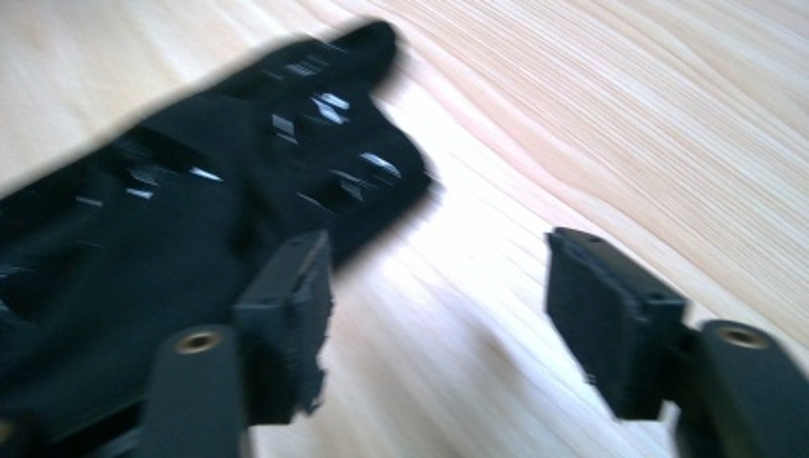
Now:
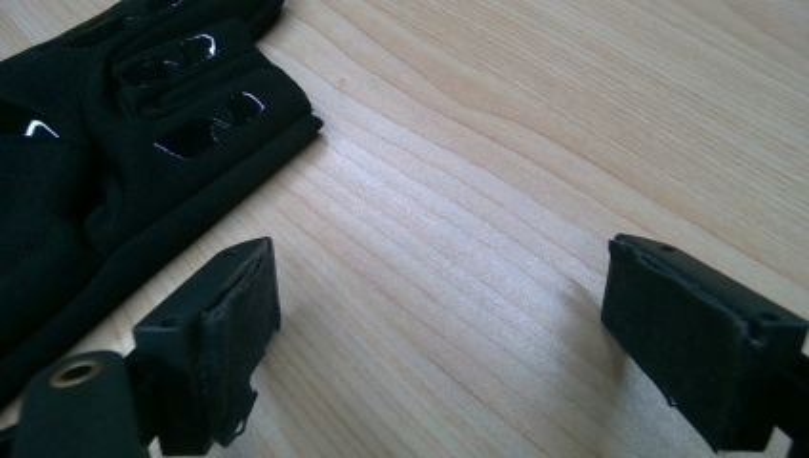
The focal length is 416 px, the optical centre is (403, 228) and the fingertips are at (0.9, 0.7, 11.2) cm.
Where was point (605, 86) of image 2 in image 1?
[682, 173]
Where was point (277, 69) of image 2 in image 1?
[400, 133]
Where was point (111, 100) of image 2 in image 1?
[265, 149]
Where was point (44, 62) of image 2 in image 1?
[211, 109]
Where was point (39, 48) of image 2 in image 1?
[205, 95]
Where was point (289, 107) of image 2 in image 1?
[408, 168]
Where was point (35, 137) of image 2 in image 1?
[204, 176]
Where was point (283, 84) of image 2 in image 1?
[404, 147]
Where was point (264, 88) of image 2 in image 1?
[389, 150]
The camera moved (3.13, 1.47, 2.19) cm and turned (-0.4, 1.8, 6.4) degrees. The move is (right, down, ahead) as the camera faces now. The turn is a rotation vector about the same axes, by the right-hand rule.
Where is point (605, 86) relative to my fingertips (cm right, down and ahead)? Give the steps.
Same point in image 1: (682, 173)
Lens distortion: small
Without the rotation = (682, 173) rotated by (0.4, -1.8, -6.4) degrees = (656, 142)
Shift in y = 142 − 86 = 56 px
Pixels from centre = 142 − 228 = -86 px
Depth = (focal length × move down − pixels from centre × move ahead) / shift = (416 × 1.47 − (-86) × 2.19) / 56 = (611.52 − (-188.34)) / 56 = 799.86 / 56 = 14.3 cm
Right of the camera = (x − centre x) × depth / focal length = (605 − 403) × 14.3 / 416 = 6.9 cm
Down from the camera = (y − centre y) × depth / focal length = (86 − 228) × 14.3 / 416 = -4.9 cm
From the fingertips = (right, down, depth) − fingertips = (6.9, -4.9, 14.3) − (0.9, 0.7, 11.2) = (6.0, -5.6, 3.1) cm
Is that point where the fingertips would close? no
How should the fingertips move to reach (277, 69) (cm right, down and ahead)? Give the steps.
Same point in image 1: (400, 133)
Lens distortion: small
Without the rotation = (400, 133) rotated by (0.4, -1.8, -6.4) degrees = (376, 131)
Shift in x = 376 − 277 = 99 px
Pixels from centre = 376 − 403 = -27 px
Depth = (focal length × move right − pixels from centre × move ahead) / shift = (416 × 3.13 − (-27) × 2.19) / 99 = (1302.08 − (-59.13)) / 99 = 1361.21 / 99 = 13.7 cm
Right of the camera = (x − centre x) × depth / focal length = (277 − 403) × 13.7 / 416 = -4.1 cm
Down from the camera = (y − centre y) × depth / focal length = (69 − 228) × 13.7 / 416 = -5.2 cm
From the fingertips = (right, down, depth) − fingertips = (-4.1, -5.2, 13.7) − (0.9, 0.7, 11.2) = (-5.0, -5.9, 2.5) cm
Is that point where the fingertips would close? no
